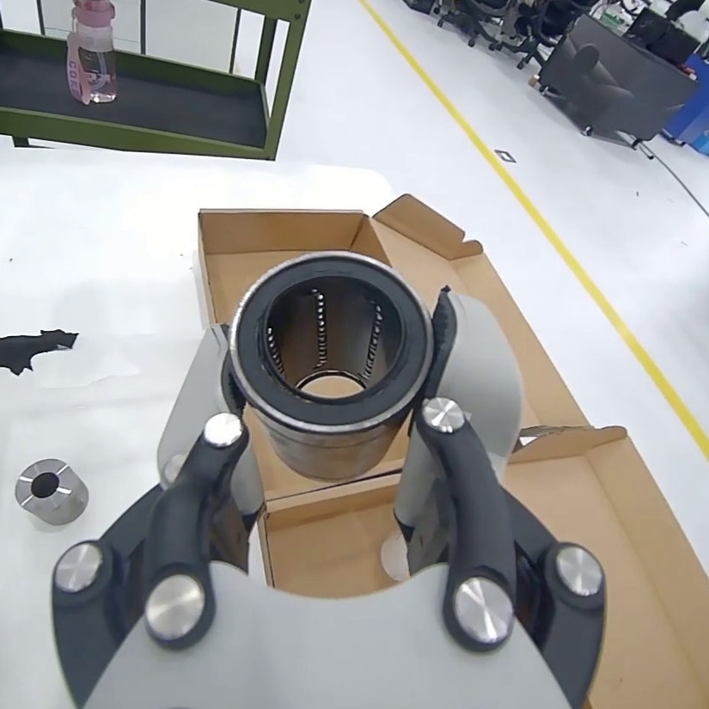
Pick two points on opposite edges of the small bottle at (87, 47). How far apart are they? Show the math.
Physical span ≈ 9.3 cm
Edge pixels: (68, 47), (113, 47)
Span in pixels = 113 − 68 = 45 px
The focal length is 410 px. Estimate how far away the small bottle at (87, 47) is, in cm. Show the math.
Depth = focal length × physical span ÷ span in pixels = 410 × 9.3 ÷ 45 = 84.7 cm
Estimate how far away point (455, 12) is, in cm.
361.4
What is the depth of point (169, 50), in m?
1.821
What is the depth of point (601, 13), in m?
3.248
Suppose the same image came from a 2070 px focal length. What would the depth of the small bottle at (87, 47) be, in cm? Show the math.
Depth = focal length × physical span ÷ span in pixels = 2070 × 9.3 ÷ 45 = 427.8 cm
